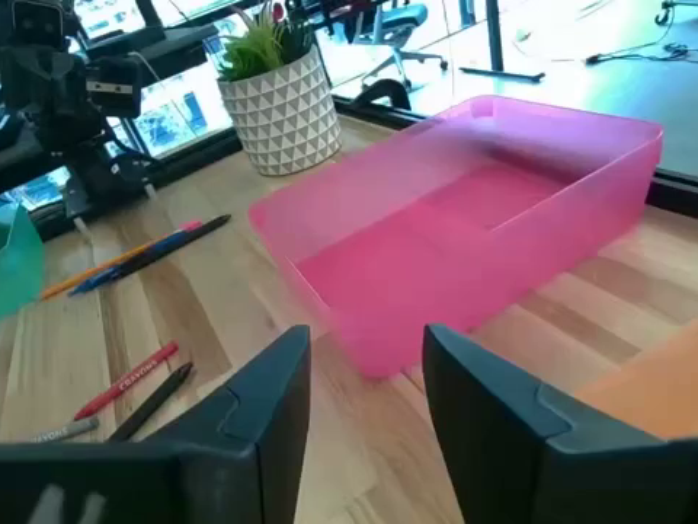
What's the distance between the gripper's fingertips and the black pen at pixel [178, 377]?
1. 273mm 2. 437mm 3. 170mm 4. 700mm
1. 273mm
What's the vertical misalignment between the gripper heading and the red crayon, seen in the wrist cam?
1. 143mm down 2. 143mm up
1. 143mm down
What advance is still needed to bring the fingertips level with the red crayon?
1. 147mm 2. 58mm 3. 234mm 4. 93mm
3. 234mm
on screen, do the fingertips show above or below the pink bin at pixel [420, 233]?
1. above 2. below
2. below
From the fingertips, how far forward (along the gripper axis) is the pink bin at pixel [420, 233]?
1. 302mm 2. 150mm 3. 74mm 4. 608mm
1. 302mm
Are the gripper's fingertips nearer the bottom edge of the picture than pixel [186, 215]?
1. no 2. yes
2. yes
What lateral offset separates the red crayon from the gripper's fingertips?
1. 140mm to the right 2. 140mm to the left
2. 140mm to the left
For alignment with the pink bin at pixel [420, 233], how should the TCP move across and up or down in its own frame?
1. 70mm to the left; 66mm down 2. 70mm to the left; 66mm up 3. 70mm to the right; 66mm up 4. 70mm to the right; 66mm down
4. 70mm to the right; 66mm down
